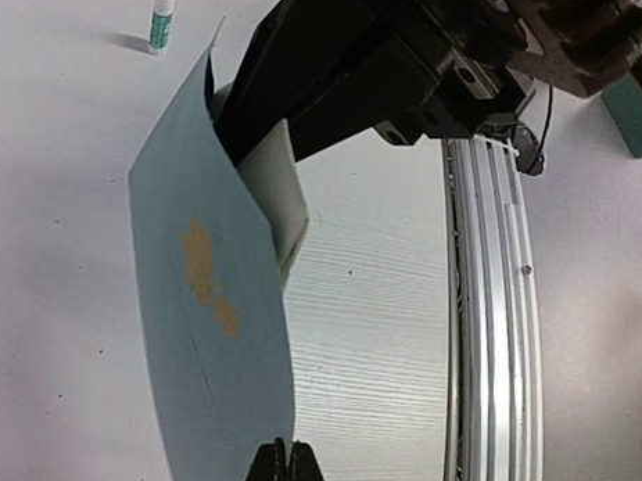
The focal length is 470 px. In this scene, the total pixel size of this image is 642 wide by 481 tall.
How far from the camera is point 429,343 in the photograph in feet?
1.464

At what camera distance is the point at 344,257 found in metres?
0.447

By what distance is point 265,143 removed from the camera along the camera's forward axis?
119mm

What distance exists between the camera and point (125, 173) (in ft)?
1.293

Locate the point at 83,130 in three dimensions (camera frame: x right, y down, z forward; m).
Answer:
(-0.220, -0.101, 0.393)

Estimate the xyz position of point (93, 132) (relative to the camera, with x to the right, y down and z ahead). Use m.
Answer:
(-0.211, -0.100, 0.396)

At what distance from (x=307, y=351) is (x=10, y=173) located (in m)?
0.306

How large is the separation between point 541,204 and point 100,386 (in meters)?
0.544

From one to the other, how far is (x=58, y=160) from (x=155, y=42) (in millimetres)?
160

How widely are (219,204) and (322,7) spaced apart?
5.7cm

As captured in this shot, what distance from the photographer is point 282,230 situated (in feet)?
0.352

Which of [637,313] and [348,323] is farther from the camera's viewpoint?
[637,313]

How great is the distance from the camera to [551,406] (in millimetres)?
464

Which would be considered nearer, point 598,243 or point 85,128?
point 85,128

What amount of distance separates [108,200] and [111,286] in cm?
7.8

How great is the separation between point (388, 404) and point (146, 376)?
21.1 centimetres

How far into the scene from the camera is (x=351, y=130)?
0.125m

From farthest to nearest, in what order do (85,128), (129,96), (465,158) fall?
(465,158), (129,96), (85,128)

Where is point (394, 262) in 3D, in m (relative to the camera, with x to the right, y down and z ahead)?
(0.073, 0.022, 0.465)

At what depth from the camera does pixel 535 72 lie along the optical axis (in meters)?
0.077

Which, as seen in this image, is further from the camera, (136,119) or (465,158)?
(465,158)

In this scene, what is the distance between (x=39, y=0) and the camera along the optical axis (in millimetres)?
424

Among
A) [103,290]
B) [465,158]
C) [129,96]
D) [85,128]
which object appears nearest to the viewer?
[103,290]
